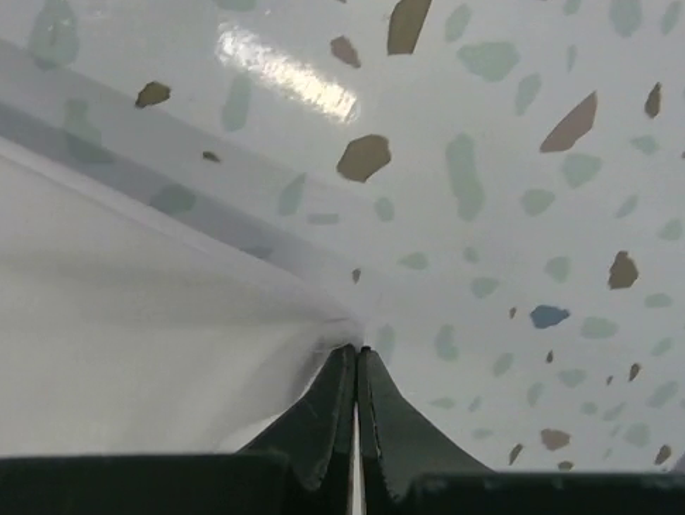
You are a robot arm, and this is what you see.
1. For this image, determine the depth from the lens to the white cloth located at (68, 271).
16.6 cm
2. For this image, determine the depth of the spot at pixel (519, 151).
20.3 cm
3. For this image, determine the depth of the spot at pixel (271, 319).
19.6 cm
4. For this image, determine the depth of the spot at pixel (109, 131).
16.3 cm
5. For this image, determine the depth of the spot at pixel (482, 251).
21.3 cm
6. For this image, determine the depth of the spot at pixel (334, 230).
19.3 cm
